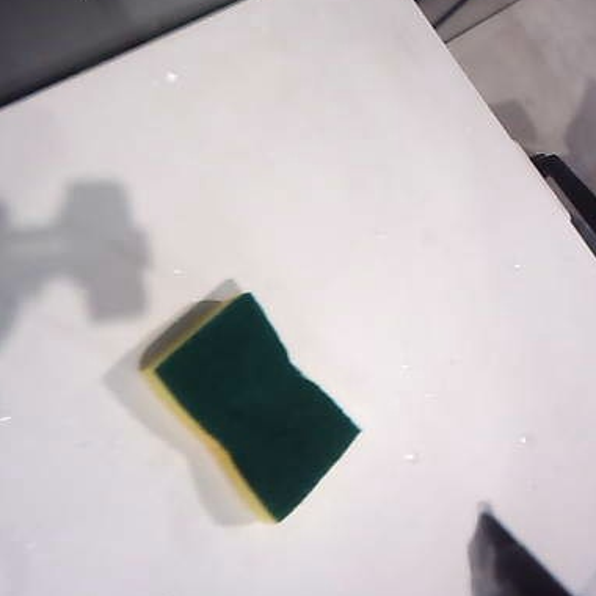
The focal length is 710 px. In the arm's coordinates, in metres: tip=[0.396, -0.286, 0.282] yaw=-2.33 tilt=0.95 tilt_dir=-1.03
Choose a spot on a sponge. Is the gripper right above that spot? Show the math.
Sponge: pixel (253, 405)
Going straight down, the gripper lands at: (28, 542)
Error right in the image ~ 0.102 m
Error up in the image ~ 0.069 m
Image right, in the arm's axes = (cos(yaw), sin(yaw)) = (cos(-2.33), sin(-2.33)) = (-0.688, -0.725)
Image up, in the arm's axes = (-sin(yaw), cos(yaw)) = (0.725, -0.688)
Move = error right * image right + error up * image up = 0.102 * (-0.688, -0.725) + 0.069 * (0.725, -0.688) = (-0.020, -0.121) m
Target = tip + move = (0.396, -0.286) + (-0.020, -0.121) = (0.376, -0.407) m
Distance to move = sqrt((-0.020)**2 + (-0.121)**2) = 0.123 m
Lined up (within 0.02 m)? 0.123 >= 0.02, so no
